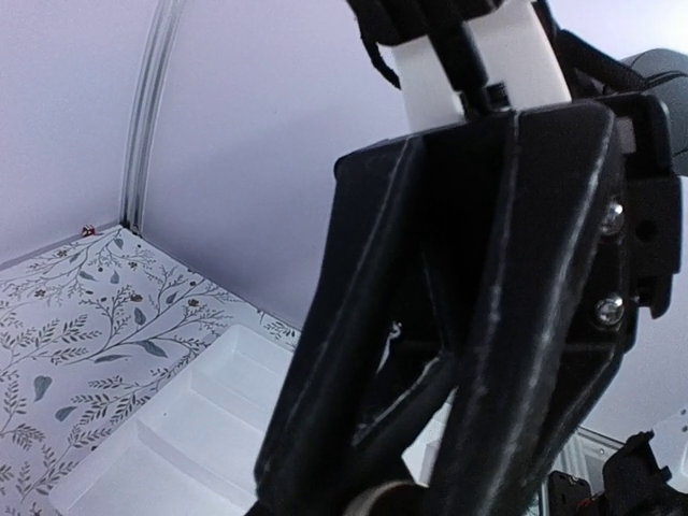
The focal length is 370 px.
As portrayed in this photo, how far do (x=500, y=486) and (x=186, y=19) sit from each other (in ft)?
2.03

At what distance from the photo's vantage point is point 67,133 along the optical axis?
39.3 cm

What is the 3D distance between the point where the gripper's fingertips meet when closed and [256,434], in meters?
0.25

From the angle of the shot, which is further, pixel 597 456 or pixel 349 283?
pixel 597 456

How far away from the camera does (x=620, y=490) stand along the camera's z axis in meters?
0.22

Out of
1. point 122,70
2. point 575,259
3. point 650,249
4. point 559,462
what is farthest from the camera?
point 122,70

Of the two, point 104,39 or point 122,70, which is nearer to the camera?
point 104,39

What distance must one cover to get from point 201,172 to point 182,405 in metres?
0.34

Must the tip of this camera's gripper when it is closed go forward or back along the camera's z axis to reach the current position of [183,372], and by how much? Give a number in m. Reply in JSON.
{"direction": "forward", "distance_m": 0.205}

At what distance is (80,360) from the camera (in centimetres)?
29.1

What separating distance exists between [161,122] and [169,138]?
0.03m

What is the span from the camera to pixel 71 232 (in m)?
0.47

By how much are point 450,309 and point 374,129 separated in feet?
1.22

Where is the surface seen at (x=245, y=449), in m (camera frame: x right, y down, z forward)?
(-0.084, 0.174, 0.285)

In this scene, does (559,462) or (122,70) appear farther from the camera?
(122,70)

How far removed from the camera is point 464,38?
0.08 m

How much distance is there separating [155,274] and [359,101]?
0.35m

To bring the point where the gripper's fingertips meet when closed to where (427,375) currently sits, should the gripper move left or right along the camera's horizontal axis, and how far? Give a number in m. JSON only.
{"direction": "right", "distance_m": 0.020}

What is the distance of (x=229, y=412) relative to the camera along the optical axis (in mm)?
314

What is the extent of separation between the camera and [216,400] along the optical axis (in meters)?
0.32

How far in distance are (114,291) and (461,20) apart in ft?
1.50

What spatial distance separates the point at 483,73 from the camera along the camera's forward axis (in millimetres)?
82

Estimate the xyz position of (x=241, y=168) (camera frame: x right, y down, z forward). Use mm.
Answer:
(-139, -118, 491)

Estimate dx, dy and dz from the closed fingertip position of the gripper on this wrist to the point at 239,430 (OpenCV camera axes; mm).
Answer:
(-93, 111, 207)

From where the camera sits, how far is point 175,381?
29.2 cm

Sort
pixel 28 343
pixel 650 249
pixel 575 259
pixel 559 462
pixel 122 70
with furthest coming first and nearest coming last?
pixel 122 70 > pixel 559 462 > pixel 28 343 > pixel 650 249 > pixel 575 259

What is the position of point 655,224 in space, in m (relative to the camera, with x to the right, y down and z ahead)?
(0.081, -0.007, 0.071)
